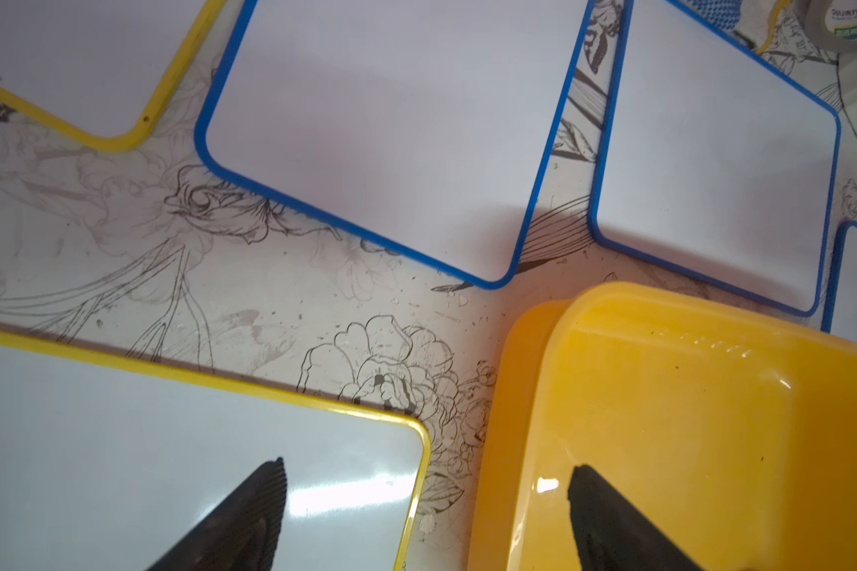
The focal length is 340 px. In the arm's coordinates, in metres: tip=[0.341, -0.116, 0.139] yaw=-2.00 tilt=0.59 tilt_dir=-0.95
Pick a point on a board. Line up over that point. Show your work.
Board: pixel (110, 447)
Where the gripper would land: (367, 385)
Gap right in the image ~ -0.133 m
Gap up in the image ~ -0.021 m
Image right, in the arm's axes = (cos(yaw), sin(yaw)) = (cos(-2.00), sin(-2.00)) = (-0.416, -0.909)
Image up, in the arm's axes = (-sin(yaw), cos(yaw)) = (0.909, -0.416)
Move = gap right * image right + gap up * image up = -0.133 * (-0.416, -0.909) + (-0.021) * (0.909, -0.416) = (0.036, 0.130) m
Goal = tip + move = (0.341, -0.116) + (0.036, 0.130) = (0.377, 0.014) m
Length of the move = sqrt(0.036**2 + 0.130**2) = 0.135 m
Lined up before moving (within 0.02 m)? 0.135 >= 0.02, so no
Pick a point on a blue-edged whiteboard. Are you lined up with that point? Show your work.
Blue-edged whiteboard: pixel (383, 110)
Where the gripper would land: (367, 385)
Gap right in the image ~ 0.008 m
Gap up in the image ~ 0.164 m
Image right, in the arm's axes = (cos(yaw), sin(yaw)) = (cos(-2.00), sin(-2.00)) = (-0.416, -0.909)
Image up, in the arm's axes = (-sin(yaw), cos(yaw)) = (0.909, -0.416)
Move = gap right * image right + gap up * image up = 0.008 * (-0.416, -0.909) + 0.164 * (0.909, -0.416) = (0.146, -0.075) m
Goal = tip + move = (0.341, -0.116) + (0.146, -0.075) = (0.487, -0.191) m
Length of the move = sqrt(0.146**2 + (-0.075)**2) = 0.164 m
Lined up (within 0.02 m)? 0.164 >= 0.02, so no
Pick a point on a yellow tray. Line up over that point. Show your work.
Yellow tray: pixel (736, 416)
Where the gripper would land: (367, 385)
Gap right in the image ~ 0.338 m
Gap up in the image ~ -0.050 m
Image right, in the arm's axes = (cos(yaw), sin(yaw)) = (cos(-2.00), sin(-2.00)) = (-0.416, -0.909)
Image up, in the arm's axes = (-sin(yaw), cos(yaw)) = (0.909, -0.416)
Move = gap right * image right + gap up * image up = 0.338 * (-0.416, -0.909) + (-0.050) * (0.909, -0.416) = (-0.186, -0.286) m
Goal = tip + move = (0.341, -0.116) + (-0.186, -0.286) = (0.155, -0.402) m
Length of the move = sqrt((-0.186)**2 + (-0.286)**2) = 0.341 m
Lined up before moving (within 0.02 m)? 0.341 >= 0.02, so no
